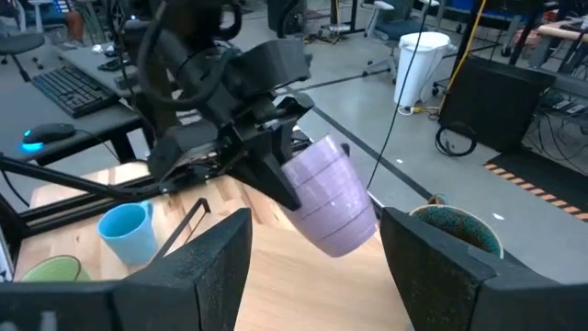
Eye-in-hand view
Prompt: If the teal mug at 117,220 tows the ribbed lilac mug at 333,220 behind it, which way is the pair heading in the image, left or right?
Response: left

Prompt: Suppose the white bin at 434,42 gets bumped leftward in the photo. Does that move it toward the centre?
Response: yes

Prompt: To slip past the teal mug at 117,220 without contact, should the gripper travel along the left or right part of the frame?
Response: right

